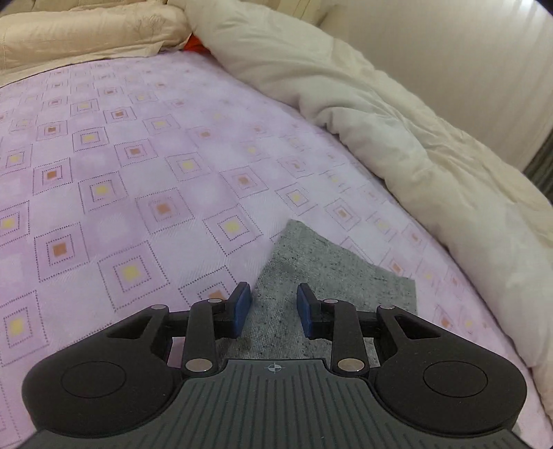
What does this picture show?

A black gripper is at a piece of grey cloth lying on a patterned purple sheet, with bunched pale bedding around the edges.

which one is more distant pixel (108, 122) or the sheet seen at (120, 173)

pixel (108, 122)

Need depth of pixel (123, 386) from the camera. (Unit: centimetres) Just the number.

4

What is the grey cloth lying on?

The patterned purple sheet

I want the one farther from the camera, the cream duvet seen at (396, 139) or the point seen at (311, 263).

cream duvet

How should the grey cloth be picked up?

Pinch a raised fold and lift gently

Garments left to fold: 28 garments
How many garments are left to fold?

28 garments

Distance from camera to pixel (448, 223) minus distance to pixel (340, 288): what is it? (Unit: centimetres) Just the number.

14

